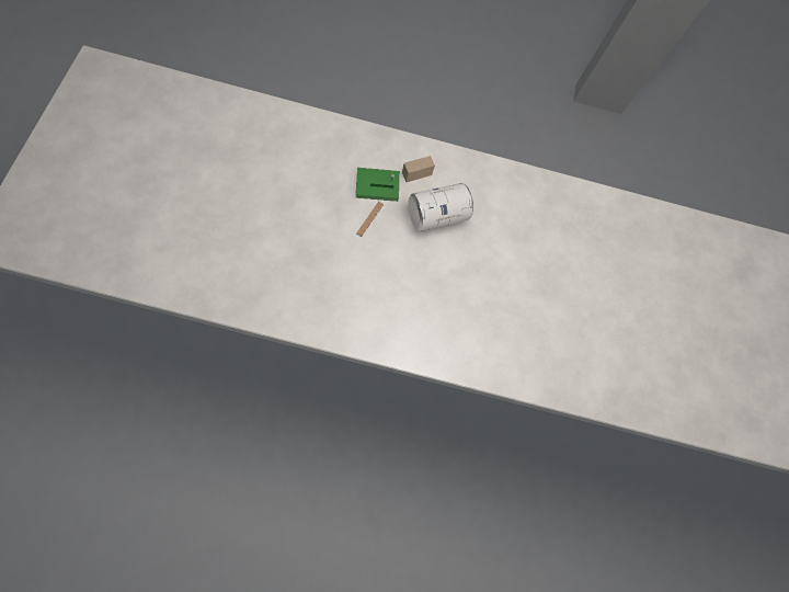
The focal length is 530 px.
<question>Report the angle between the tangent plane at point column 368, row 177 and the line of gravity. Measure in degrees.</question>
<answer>90 degrees.</answer>
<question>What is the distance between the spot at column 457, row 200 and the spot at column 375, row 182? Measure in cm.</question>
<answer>17.5 cm.</answer>
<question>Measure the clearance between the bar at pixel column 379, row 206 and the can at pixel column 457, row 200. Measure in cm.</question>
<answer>5.0 cm.</answer>
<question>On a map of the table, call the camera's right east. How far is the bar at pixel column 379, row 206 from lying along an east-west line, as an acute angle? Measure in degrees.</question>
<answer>60 degrees.</answer>
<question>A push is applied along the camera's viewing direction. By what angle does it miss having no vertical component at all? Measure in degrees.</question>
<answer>69 degrees.</answer>
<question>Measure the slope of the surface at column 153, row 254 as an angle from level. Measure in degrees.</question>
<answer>0 degrees.</answer>
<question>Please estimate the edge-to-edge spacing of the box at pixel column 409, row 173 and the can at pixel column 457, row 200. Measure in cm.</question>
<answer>5.1 cm.</answer>
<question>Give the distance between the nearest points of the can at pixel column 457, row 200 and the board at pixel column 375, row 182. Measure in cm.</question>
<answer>2.5 cm.</answer>
